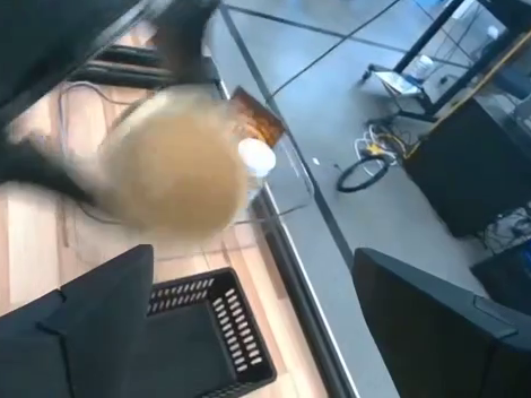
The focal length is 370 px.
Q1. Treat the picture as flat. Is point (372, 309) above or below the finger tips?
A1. below

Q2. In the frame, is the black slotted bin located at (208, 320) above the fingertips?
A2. no

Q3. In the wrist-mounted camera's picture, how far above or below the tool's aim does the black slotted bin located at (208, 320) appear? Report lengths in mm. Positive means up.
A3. -203

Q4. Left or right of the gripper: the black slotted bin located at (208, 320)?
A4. left

